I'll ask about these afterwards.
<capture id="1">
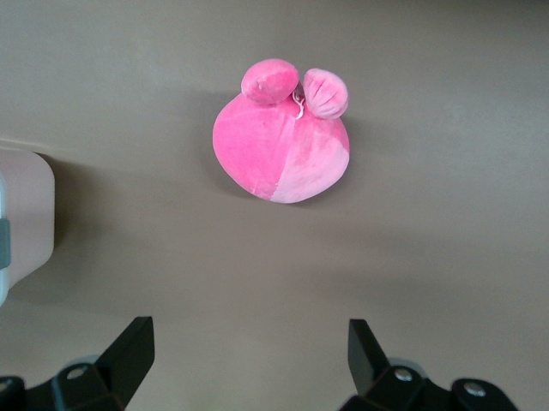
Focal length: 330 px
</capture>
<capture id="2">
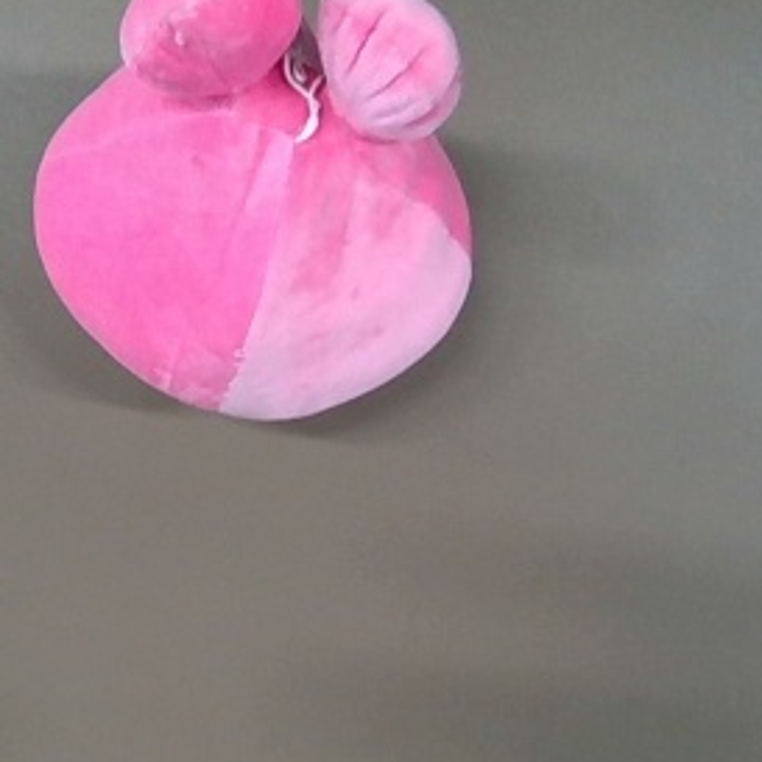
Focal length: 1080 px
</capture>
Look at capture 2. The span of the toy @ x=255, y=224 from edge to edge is 17.7 cm.
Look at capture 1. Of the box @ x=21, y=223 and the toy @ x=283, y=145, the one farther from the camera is the box.
